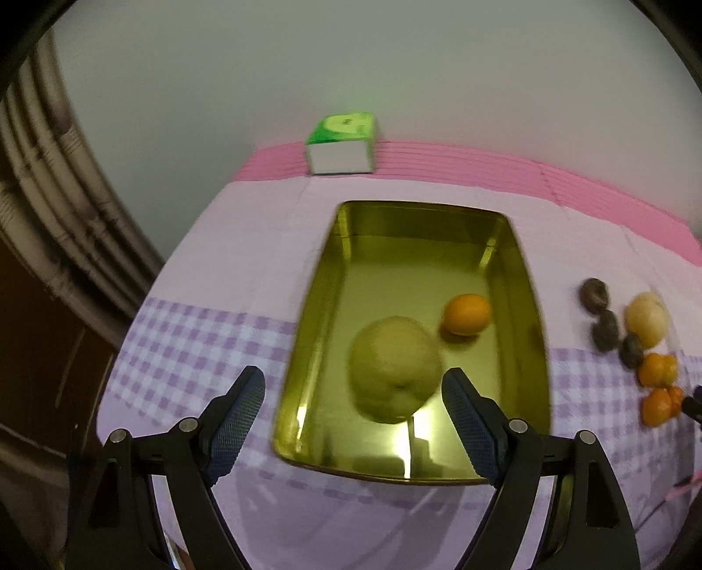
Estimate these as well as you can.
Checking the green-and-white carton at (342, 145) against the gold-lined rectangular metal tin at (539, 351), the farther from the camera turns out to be the green-and-white carton.
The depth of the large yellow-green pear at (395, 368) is 146 millimetres.
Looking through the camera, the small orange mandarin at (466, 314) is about 185 millimetres away.
